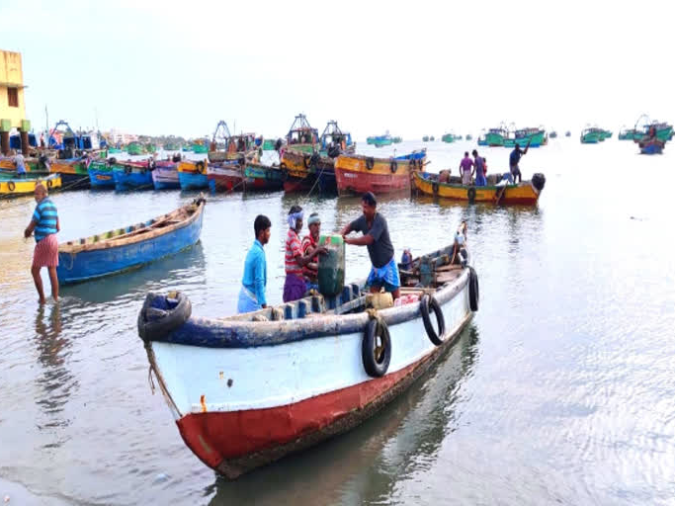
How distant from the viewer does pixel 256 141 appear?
4367 centimetres

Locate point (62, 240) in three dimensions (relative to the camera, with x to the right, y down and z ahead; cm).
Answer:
(-848, -38, 1926)

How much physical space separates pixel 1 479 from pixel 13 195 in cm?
2969

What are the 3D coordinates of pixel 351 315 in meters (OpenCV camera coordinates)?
(0.13, 0.58, 5.72)

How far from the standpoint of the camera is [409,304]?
678 cm

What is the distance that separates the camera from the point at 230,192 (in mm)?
35576

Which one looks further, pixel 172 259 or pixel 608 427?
pixel 172 259

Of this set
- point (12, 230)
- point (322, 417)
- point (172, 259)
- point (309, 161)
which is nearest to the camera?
point (322, 417)

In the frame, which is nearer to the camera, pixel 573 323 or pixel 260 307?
pixel 260 307

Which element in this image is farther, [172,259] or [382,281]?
[172,259]

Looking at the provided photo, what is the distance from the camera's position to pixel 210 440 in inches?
191

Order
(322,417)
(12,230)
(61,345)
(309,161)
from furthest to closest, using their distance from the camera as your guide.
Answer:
1. (309,161)
2. (12,230)
3. (61,345)
4. (322,417)

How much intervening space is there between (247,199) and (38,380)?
2540 centimetres

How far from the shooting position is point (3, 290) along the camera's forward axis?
1203cm

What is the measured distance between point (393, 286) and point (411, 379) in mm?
1142

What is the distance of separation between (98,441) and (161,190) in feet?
112

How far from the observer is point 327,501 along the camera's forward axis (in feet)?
16.7

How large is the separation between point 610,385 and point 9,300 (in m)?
9.89

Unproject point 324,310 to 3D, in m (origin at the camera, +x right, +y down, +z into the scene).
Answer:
(-0.15, 0.66, 7.08)

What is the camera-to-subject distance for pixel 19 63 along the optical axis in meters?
42.0

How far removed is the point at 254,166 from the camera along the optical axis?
113 ft

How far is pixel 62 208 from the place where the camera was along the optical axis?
2939 cm

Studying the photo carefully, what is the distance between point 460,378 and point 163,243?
9477 millimetres
